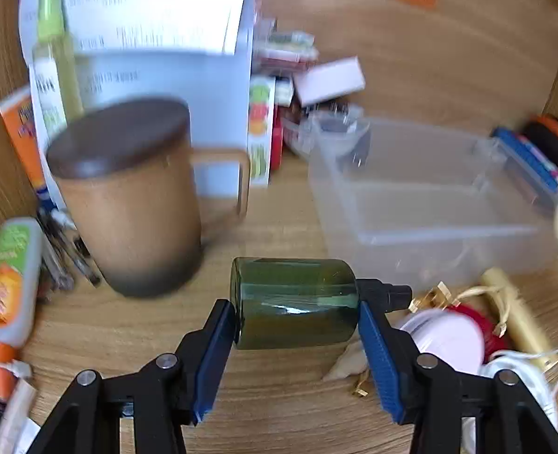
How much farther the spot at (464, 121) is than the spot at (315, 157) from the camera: 131 mm.
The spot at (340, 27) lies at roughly 281 mm from the camera.
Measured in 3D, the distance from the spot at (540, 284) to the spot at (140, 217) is 363 mm.
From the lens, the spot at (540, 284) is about 208 mm away.
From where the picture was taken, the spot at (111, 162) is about 111 mm away.
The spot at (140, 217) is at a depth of 139 mm.
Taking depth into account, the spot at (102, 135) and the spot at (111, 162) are 29 mm apart.
